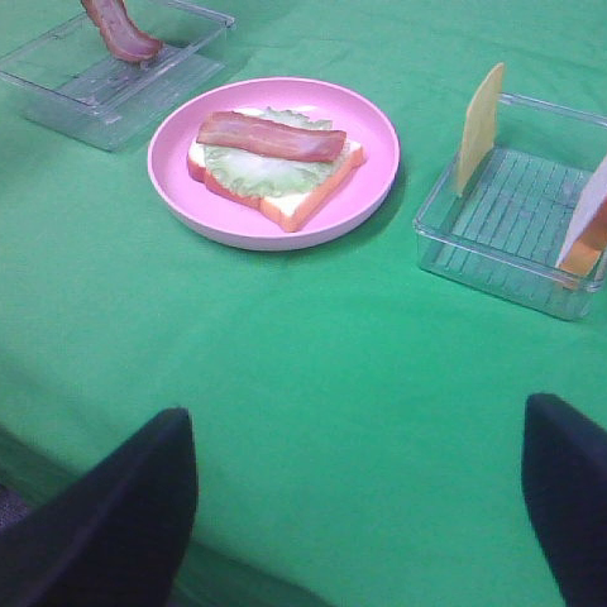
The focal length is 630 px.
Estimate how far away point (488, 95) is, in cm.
51.5
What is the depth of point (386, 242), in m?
0.491
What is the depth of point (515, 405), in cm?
39.7
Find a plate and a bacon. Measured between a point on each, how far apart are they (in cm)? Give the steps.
Plate: pixel (221, 220), depth ~ 49.7 cm
Bacon: pixel (230, 129), depth ~ 52.7 cm
Difference across the image ~ 7.9 cm
Depth difference = 52.7 - 49.7 = 3.0 cm
Straight-line distance = sqrt(difference across the image**2 + depth difference**2) = sqrt(7.9**2 + 3.0**2) = 8.5 cm
